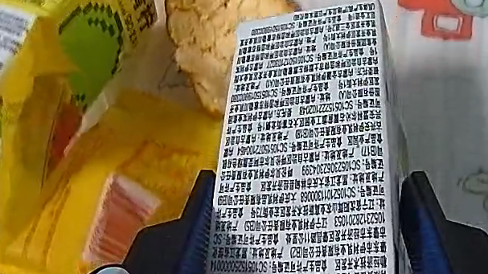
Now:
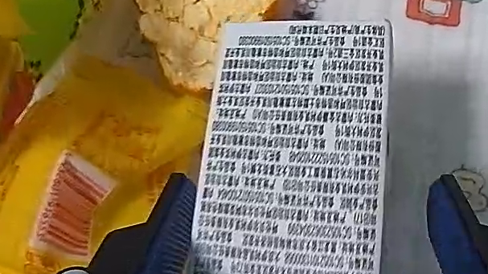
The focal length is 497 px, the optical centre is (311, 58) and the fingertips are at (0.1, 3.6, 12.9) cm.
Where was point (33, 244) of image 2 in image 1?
[86, 258]
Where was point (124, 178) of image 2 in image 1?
[167, 196]
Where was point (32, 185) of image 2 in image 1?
[83, 205]
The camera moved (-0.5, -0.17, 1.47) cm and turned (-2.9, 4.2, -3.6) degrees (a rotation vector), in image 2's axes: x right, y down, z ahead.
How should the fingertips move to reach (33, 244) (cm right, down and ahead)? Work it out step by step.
Match in image 1: (86, 258)
Lens distortion: too large to triangulate
Depth ≈ 11.9 cm
Right of the camera ≈ -8.0 cm
Down from the camera ≈ 5.3 cm
From the fingertips = (right, down, depth) - fingertips = (-8.0, 5.3, 11.9) - (0.1, 3.6, 12.9) = (-8.1, 1.7, -1.0) cm
Would closing now pinch that exact spot? no
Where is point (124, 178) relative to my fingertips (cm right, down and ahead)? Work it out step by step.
Match in image 1: (167, 196)
Lens distortion: too large to triangulate
Depth ≈ 14.6 cm
Right of the camera ≈ -5.9 cm
Down from the camera ≈ 3.8 cm
From the fingertips = (right, down, depth) - fingertips = (-5.9, 3.8, 14.6) - (0.1, 3.6, 12.9) = (-6.0, 0.2, 1.7) cm
Would closing now pinch that exact spot? no
